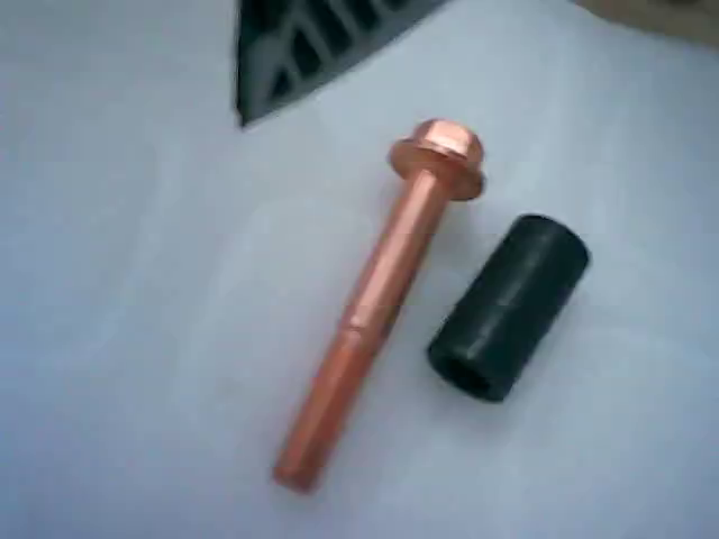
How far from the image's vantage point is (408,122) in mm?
220

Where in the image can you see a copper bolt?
(383, 303)

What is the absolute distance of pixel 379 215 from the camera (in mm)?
231

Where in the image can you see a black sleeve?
(512, 309)
